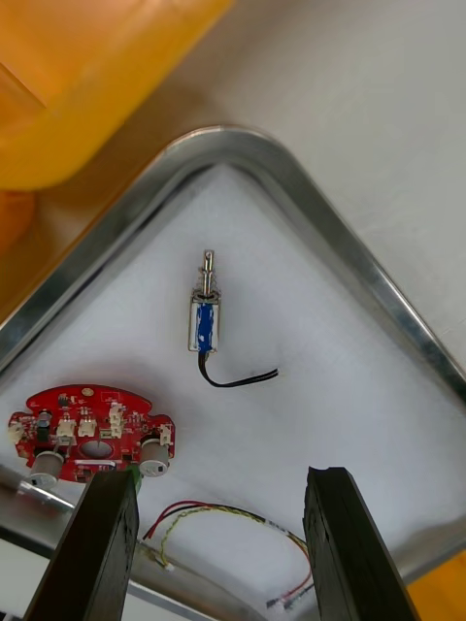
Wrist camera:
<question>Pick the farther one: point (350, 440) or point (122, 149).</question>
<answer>Looks like point (350, 440).</answer>
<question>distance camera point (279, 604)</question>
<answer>Somewhere near 0.318 meters.</answer>
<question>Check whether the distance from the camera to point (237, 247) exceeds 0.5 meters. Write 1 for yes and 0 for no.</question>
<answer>0</answer>
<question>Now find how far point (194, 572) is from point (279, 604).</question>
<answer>My estimate is 0.085 meters.</answer>
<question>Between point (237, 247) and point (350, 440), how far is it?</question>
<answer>0.162 meters</answer>
